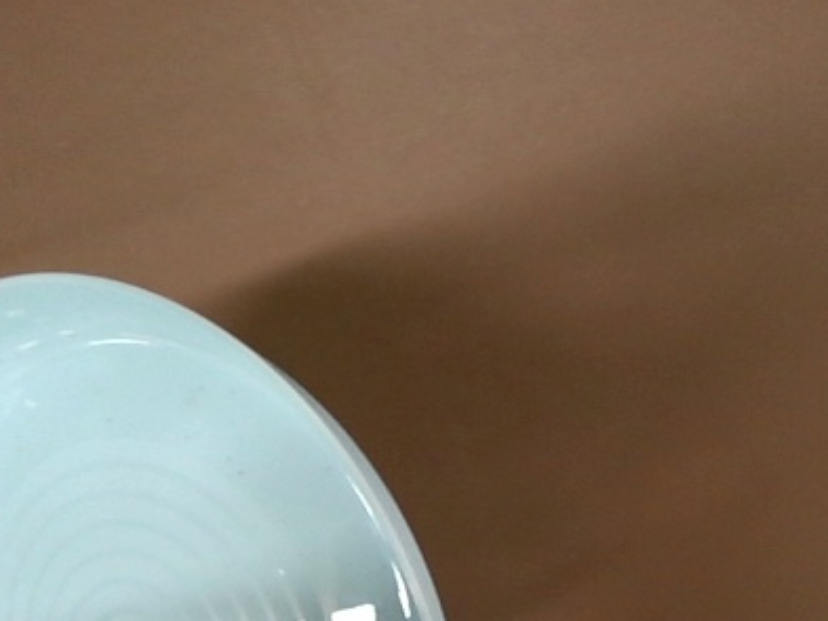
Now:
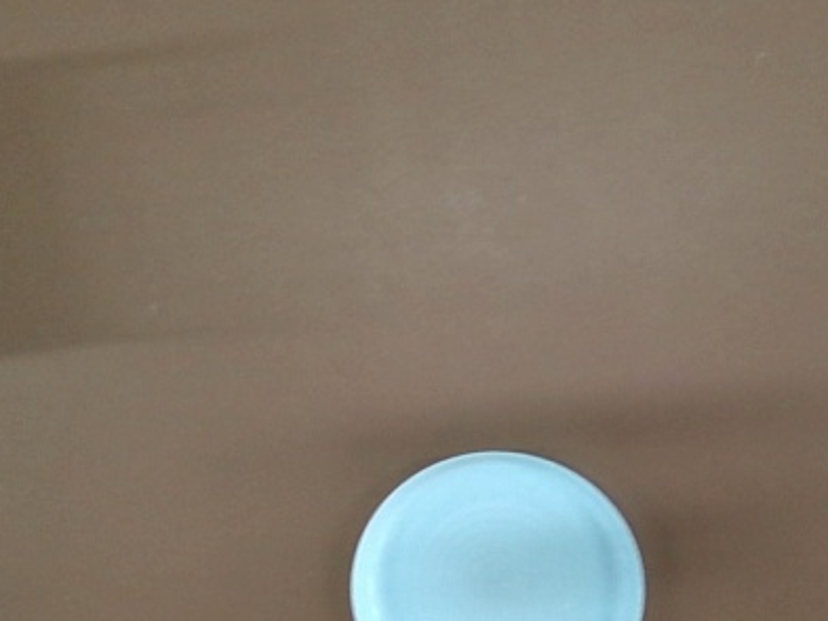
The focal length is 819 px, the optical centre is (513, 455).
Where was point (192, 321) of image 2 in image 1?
[35, 223]
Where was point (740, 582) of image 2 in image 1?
out of view
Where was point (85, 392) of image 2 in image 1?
out of view
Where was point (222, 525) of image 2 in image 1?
hidden
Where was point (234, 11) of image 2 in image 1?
out of view
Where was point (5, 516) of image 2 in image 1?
out of view
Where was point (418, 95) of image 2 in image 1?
out of view
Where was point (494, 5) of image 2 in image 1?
out of view
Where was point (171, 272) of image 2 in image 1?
out of view
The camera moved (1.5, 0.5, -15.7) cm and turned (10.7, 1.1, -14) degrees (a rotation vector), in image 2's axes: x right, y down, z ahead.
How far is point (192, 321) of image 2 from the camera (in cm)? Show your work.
Match in image 1: (35, 223)
Lens distortion: small
With the camera's turn undone = (35, 223) rotated by (-10.7, -1.1, 14) degrees = (87, 274)
Shift in x = 87 - 192 = -105 px
Pixels from centre = 87 - 513 = -426 px
Depth = (focal length * move right - pixels from centre * move ahead) / shift = (819 * 1.5 - (-426) * (-15.7)) / (-105) = (1228.5 - 6688.2) / (-105) = -5459.7 / (-105) = 52.0 cm
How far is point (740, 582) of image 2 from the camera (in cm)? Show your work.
Match in image 1: out of view, so can't triangulate
Depth by eye ~ 52.6 cm
